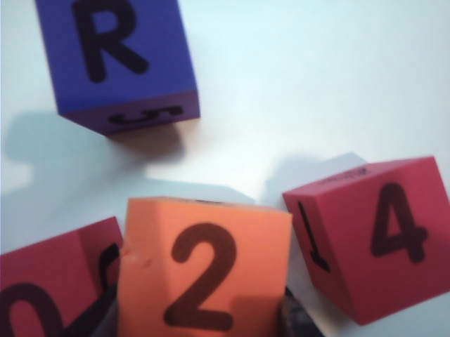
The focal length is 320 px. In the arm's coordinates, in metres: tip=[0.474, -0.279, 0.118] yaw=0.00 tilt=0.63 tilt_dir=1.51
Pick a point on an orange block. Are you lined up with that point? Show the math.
Orange block: pixel (204, 263)
Going straight down, the gripper lands at: (199, 296)
Gap right in the picture ≈ 0.001 m
Gap up in the picture ≈ 0.010 m
Picture right, in the arm's axes = (cos(yaw), sin(yaw)) = (cos(0.00), sin(0.00)) = (1.000, 0.000)
Picture up, in the arm's axes = (-sin(yaw), cos(yaw)) = (0.000, 1.000)
Move = gap right · picture right + gap up · picture up = 0.001 · (1.000, 0.000) + 0.010 · (0.000, 1.000) = (0.001, 0.010) m
Goal = tip + move = (0.474, -0.279) + (0.001, 0.010) = (0.475, -0.269) m
Length of the move = √(0.001² + 0.010²) = 0.010 m
Lined up (within 0.02 m)? 0.010 < 0.02, so yes
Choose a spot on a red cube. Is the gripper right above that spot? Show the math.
Red cube: pixel (373, 222)
Going straight down, the gripper lands at: (199, 296)
Gap right in the picture ≈ 0.063 m
Gap up in the picture ≈ 0.022 m
Picture right, in the arm's axes = (cos(yaw), sin(yaw)) = (cos(0.00), sin(0.00)) = (1.000, 0.000)
Picture up, in the arm's axes = (-sin(yaw), cos(yaw)) = (0.000, 1.000)
Move = gap right · picture right + gap up · picture up = 0.063 · (1.000, 0.000) + 0.022 · (0.000, 1.000) = (0.063, 0.022) m
Goal = tip + move = (0.474, -0.279) + (0.063, 0.022) = (0.537, -0.257) m
Length of the move = √(0.063² + 0.022²) = 0.067 m
Lined up (within 0.02 m)? 0.067 ≥ 0.02, so no
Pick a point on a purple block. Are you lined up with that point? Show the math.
Purple block: pixel (119, 59)
Going straight down, the gripper lands at: (199, 296)
Gap right in the picture ≈ -0.032 m
Gap up in the picture ≈ 0.078 m
Picture right, in the arm's axes = (cos(yaw), sin(yaw)) = (cos(0.00), sin(0.00)) = (1.000, 0.000)
Picture up, in the arm's axes = (-sin(yaw), cos(yaw)) = (0.000, 1.000)
Move = gap right · picture right + gap up · picture up = -0.032 · (1.000, 0.000) + 0.078 · (0.000, 1.000) = (-0.032, 0.078) m
Goal = tip + move = (0.474, -0.279) + (-0.032, 0.078) = (0.442, -0.201) m
Length of the move = √((-0.032)² + 0.078²) = 0.084 m
Lined up (within 0.02 m)? 0.084 ≥ 0.02, so no
